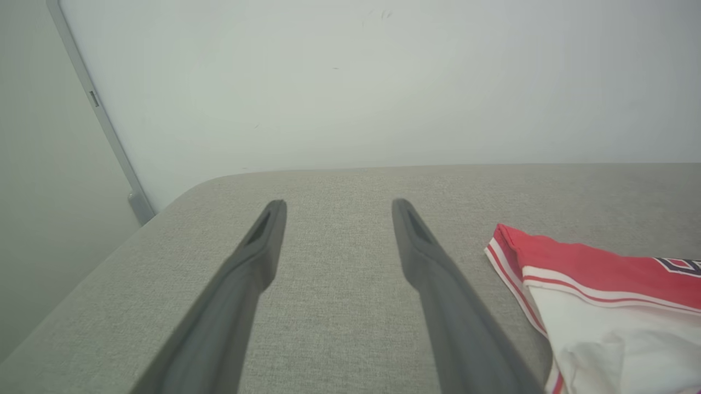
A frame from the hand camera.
Does the spot at pixel (299, 48) sit beyond the 100 cm mark from the camera? Format: JSON

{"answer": false}

From this vantage point, how far off is the spot at pixel (360, 115)? Measure in centimetres. Round it. Format: JSON

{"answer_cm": 61}

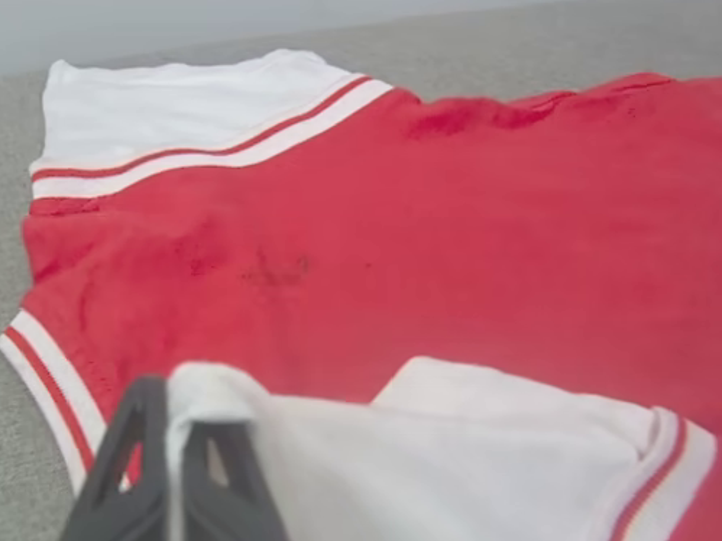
Does the spot at pixel (512, 353) sit beyond the 60 cm mark from the camera? Format: JSON

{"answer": false}

From this vantage point, how far off is the spot at pixel (444, 282)? Measure in centimetres. Round it. Format: JSON

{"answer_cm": 26}

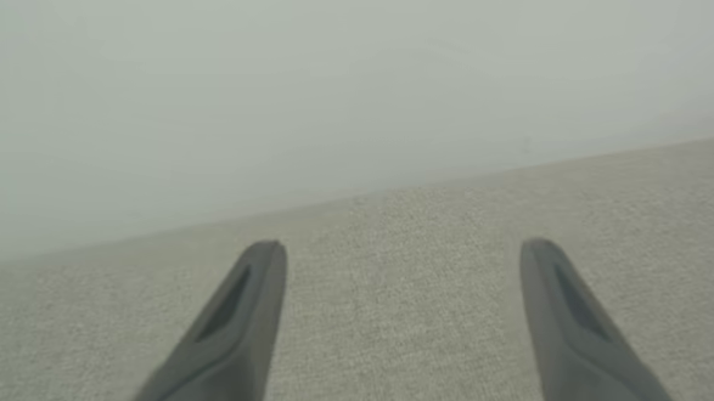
Does the spot at pixel (135, 41) sit beyond the 100 cm mark from the camera? Format: JSON

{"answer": false}

From this vantage point, how far off is the spot at pixel (246, 186)? Measure in centimetres. Round it. Format: JSON

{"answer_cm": 54}

